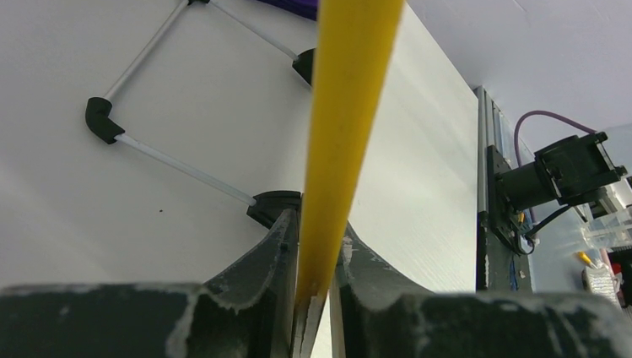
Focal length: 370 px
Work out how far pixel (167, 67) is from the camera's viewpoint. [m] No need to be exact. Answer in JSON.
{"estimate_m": 0.24}
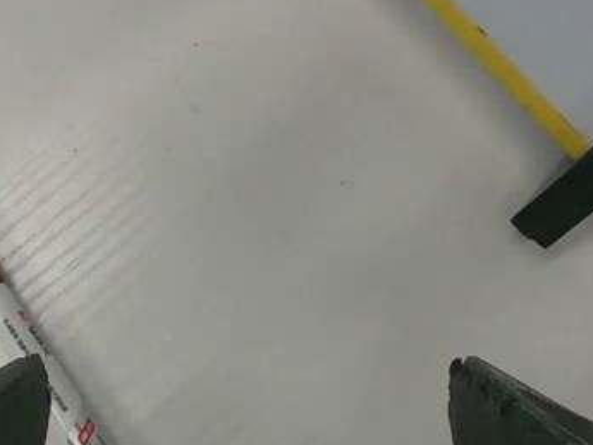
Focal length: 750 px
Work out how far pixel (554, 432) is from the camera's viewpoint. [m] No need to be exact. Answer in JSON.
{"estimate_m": 0.10}
